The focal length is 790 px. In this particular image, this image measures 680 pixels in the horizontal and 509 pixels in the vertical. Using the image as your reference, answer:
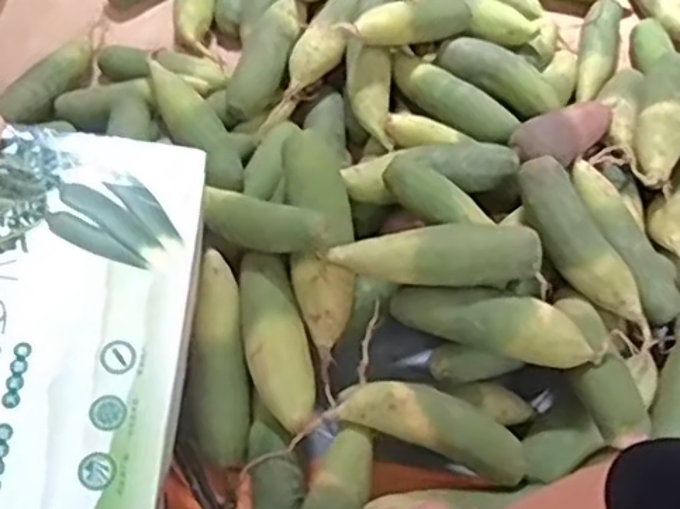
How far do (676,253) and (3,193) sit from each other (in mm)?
723

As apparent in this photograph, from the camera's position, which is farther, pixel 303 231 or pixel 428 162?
pixel 428 162

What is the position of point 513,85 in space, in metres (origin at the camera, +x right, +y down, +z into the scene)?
(0.217, -0.214, 0.986)

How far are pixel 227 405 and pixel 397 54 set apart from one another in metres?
0.502

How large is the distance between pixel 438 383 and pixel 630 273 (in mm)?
239

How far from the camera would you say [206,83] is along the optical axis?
3.280 feet

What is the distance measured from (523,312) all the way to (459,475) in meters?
0.175

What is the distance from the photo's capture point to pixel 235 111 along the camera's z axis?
0.960 metres

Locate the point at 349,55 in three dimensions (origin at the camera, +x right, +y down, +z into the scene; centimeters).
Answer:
(1.2, -24.6, 96.3)

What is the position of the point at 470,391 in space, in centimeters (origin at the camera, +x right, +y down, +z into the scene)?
(13.6, 14.2, 82.6)

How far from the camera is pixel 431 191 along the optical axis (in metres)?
0.844

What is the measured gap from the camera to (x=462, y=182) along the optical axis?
880mm

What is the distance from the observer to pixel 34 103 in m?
0.997

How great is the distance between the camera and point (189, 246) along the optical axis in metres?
0.707

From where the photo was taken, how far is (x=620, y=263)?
84.9 centimetres

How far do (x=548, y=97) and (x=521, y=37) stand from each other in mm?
111

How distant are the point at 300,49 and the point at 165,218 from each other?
0.383 m

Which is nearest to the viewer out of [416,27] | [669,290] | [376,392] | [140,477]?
[140,477]

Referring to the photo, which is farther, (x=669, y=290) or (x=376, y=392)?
(x=669, y=290)

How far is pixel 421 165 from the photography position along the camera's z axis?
0.869m

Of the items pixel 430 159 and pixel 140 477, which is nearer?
pixel 140 477

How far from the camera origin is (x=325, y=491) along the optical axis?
2.395 ft

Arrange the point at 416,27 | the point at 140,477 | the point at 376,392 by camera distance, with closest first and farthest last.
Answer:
1. the point at 140,477
2. the point at 376,392
3. the point at 416,27
